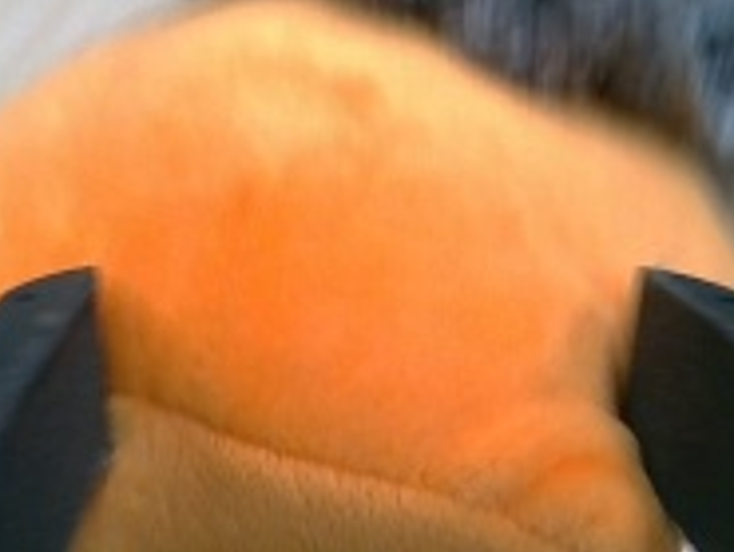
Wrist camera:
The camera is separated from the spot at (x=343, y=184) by 0.09 meters.
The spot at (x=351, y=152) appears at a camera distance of 0.09 meters.
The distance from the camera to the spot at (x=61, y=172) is 0.09 meters.
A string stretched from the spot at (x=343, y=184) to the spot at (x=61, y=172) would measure 0.03 meters.
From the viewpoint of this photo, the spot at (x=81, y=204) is 0.09 meters away.
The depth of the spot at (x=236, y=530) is 0.09 meters.
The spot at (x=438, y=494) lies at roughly 0.09 meters from the camera.
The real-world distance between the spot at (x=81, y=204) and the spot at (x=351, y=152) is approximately 0.03 meters.
